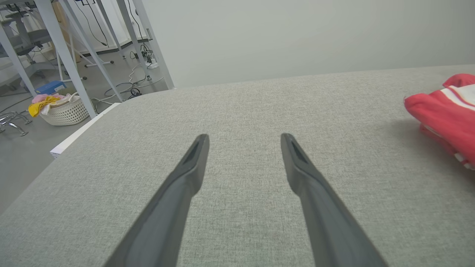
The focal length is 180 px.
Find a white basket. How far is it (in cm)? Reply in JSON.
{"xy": [68, 114], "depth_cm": 103.2}
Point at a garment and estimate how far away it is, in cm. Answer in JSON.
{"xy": [35, 108], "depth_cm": 95.9}
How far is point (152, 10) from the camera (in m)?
0.52
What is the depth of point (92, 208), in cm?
19.0
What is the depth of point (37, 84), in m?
1.87
